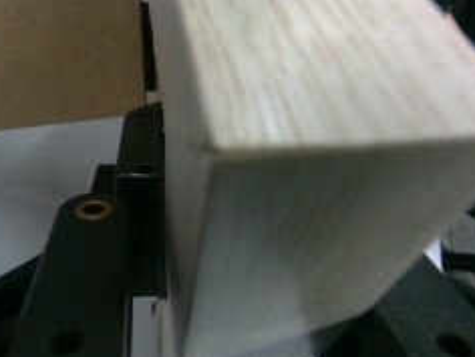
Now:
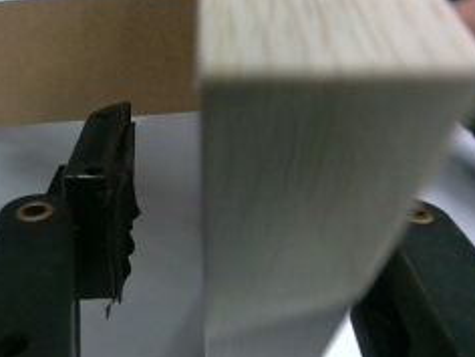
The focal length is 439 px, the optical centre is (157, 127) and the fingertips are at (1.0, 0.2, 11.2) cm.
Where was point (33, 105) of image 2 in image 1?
out of view
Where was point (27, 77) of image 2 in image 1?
out of view
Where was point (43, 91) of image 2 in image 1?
out of view
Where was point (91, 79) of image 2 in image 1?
[17, 85]
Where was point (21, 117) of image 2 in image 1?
out of view
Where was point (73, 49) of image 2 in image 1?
out of view
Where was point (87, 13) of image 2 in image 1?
[7, 13]
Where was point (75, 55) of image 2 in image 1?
out of view
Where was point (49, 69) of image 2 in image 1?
out of view
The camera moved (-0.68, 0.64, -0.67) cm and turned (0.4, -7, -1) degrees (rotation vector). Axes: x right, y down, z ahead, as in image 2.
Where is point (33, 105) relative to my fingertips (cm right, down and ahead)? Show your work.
Match in image 1: out of view, so can't triangulate
Depth ~ 20.1 cm
Right of the camera = (x - centre x) * depth / focal length = (33 - 157) * 20.1 / 439 = -5.7 cm
Down from the camera = (y - centre y) * depth / focal length = (105 - 127) * 20.1 / 439 = -1.0 cm
From the fingertips = (right, down, depth) - fingertips = (-5.7, -1.0, 20.1) - (1.0, 0.2, 11.2) = (-6.7, -1.2, 8.9) cm
Between the fingers? no
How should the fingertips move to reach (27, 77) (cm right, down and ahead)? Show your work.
Match in image 1: out of view, so can't triangulate
Depth ~ 19.8 cm
Right of the camera = (x - centre x) * depth / focal length = (27 - 157) * 19.8 / 439 = -5.9 cm
Down from the camera = (y - centre y) * depth / focal length = (77 - 127) * 19.8 / 439 = -2.3 cm
From the fingertips = (right, down, depth) - fingertips = (-5.9, -2.3, 19.8) - (1.0, 0.2, 11.2) = (-6.9, -2.5, 8.6) cm
Between the fingers? no
